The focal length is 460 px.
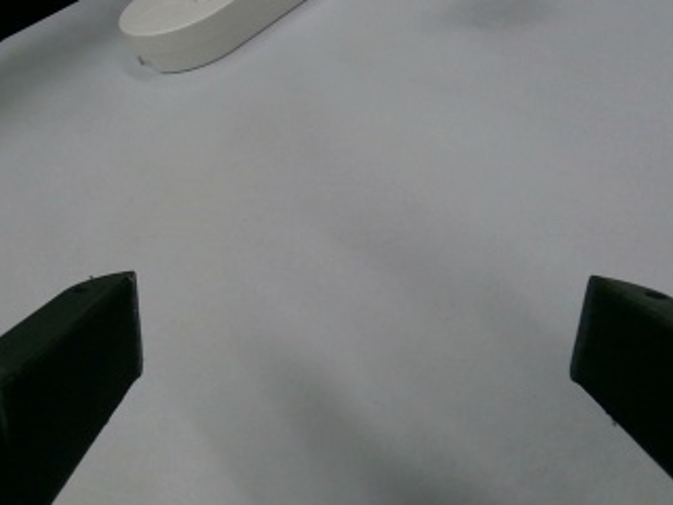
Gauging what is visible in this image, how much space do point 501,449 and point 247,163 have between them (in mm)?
176

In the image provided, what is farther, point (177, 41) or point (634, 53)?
point (177, 41)

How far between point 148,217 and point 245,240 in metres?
0.061

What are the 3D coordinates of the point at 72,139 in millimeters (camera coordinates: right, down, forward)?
(-176, -75, 293)

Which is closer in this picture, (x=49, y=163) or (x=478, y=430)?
(x=478, y=430)

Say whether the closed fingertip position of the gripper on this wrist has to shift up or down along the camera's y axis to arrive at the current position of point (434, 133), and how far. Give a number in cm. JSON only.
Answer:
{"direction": "up", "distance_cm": 6.6}

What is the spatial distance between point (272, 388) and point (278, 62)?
0.710ft

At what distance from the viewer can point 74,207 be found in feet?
0.817

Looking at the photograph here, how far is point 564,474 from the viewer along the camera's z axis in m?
0.131

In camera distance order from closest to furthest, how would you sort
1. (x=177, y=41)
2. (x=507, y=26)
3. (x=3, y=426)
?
(x=3, y=426) → (x=507, y=26) → (x=177, y=41)

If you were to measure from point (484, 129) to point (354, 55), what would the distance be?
105 mm

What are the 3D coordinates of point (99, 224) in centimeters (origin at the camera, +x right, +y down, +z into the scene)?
(-12.6, -1.5, 23.5)

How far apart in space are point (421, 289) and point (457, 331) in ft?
0.069

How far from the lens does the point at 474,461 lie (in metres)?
0.137

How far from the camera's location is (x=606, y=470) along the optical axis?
12.9 cm

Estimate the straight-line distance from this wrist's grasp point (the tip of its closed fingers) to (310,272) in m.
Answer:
0.078

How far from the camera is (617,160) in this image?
7.55 inches

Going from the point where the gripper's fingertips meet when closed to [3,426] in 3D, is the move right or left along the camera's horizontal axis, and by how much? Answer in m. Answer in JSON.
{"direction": "left", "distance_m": 0.045}

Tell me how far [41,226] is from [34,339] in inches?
8.58

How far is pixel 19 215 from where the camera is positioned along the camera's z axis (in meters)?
0.255

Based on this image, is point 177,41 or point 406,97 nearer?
point 406,97

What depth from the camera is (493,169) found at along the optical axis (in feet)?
0.664

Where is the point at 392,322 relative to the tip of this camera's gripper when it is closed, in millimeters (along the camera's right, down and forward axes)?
(18, 17, 56)

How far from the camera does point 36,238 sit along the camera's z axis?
239mm

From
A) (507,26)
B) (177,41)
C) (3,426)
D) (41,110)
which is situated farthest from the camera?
(41,110)

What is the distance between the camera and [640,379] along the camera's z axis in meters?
0.079

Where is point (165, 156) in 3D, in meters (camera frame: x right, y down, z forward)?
(-0.100, -0.055, 0.259)
